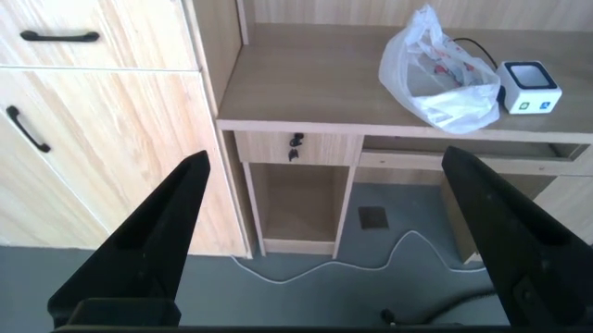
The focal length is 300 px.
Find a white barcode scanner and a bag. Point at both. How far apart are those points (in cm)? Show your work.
White barcode scanner: pixel (530, 93), depth ≈ 63.6 cm
Bag: pixel (443, 83), depth ≈ 74.1 cm
Gap in the image plane ≈ 14.3 cm
Depth gap = 74.1 − 63.6 = 10.5 cm
Distance = √(gap in the image plane² + depth gap²) = √(14.3² + 10.5²) = 17.7 cm
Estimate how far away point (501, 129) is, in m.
0.639
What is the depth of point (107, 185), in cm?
79.7
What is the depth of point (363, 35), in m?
0.876
